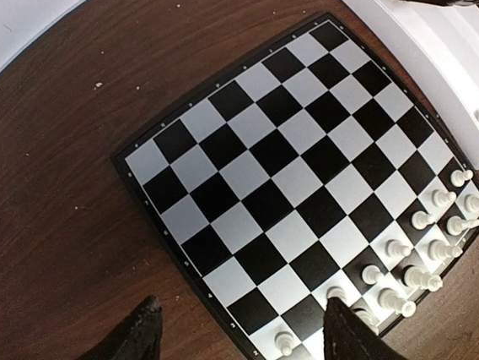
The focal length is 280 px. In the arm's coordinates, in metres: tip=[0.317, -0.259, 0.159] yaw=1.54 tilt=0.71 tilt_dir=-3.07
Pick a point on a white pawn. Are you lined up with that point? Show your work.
White pawn: pixel (389, 300)
Where the gripper would land if it went straight down: (256, 275)
Error right in the image ≈ 0.110 m
Error up in the image ≈ -0.027 m
Image right, in the arm's axes = (cos(yaw), sin(yaw)) = (cos(1.54), sin(1.54)) = (0.031, 1.000)
Image up, in the arm's axes = (-sin(yaw), cos(yaw)) = (-1.000, 0.031)
Move = error right * image right + error up * image up = 0.110 * (0.031, 1.000) + (-0.027) * (-1.000, 0.031) = (0.030, 0.109) m
Goal = tip + move = (0.317, -0.259) + (0.030, 0.109) = (0.347, -0.150) m
Length of the move = sqrt(0.030^2 + 0.109^2) = 0.113 m
Lined up (within 0.02 m)? 0.113 >= 0.02, so no
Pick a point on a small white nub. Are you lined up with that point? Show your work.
Small white nub: pixel (421, 220)
Where the gripper would land if it went straight down: (256, 275)
Error right in the image ≈ 0.142 m
Error up in the image ≈ 0.037 m
Image right, in the arm's axes = (cos(yaw), sin(yaw)) = (cos(1.54), sin(1.54)) = (0.031, 1.000)
Image up, in the arm's axes = (-sin(yaw), cos(yaw)) = (-1.000, 0.031)
Move = error right * image right + error up * image up = 0.142 * (0.031, 1.000) + 0.037 * (-1.000, 0.031) = (-0.033, 0.143) m
Goal = tip + move = (0.317, -0.259) + (-0.033, 0.143) = (0.284, -0.116) m
Length of the move = sqrt((-0.033)^2 + 0.143^2) = 0.147 m
Lined up (within 0.02 m)? 0.147 >= 0.02, so no
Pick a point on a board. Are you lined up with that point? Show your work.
Board: pixel (277, 182)
Where the gripper would land if it went straight down: (256, 275)
Error right in the image ≈ 0.018 m
Error up in the image ≈ 0.077 m
Image right, in the arm's axes = (cos(yaw), sin(yaw)) = (cos(1.54), sin(1.54)) = (0.031, 1.000)
Image up, in the arm's axes = (-sin(yaw), cos(yaw)) = (-1.000, 0.031)
Move = error right * image right + error up * image up = 0.018 * (0.031, 1.000) + 0.077 * (-1.000, 0.031) = (-0.076, 0.020) m
Goal = tip + move = (0.317, -0.259) + (-0.076, 0.020) = (0.241, -0.239) m
Length of the move = sqrt((-0.076)^2 + 0.020^2) = 0.079 m
Lined up (within 0.02 m)? 0.079 >= 0.02, so no
